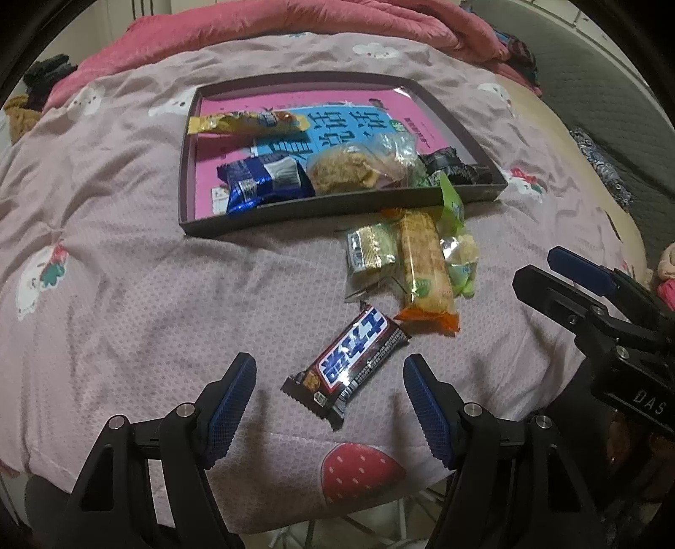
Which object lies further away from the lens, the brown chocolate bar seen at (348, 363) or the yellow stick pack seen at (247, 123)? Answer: The yellow stick pack.
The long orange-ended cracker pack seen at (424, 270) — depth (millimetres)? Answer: 163 millimetres.
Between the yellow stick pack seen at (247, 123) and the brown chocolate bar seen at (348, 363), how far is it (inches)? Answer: 8.6 inches.
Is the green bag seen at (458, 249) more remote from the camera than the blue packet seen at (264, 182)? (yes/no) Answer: Yes.
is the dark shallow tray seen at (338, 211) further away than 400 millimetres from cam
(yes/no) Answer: No.
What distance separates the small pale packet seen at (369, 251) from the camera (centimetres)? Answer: 16.7 centimetres.
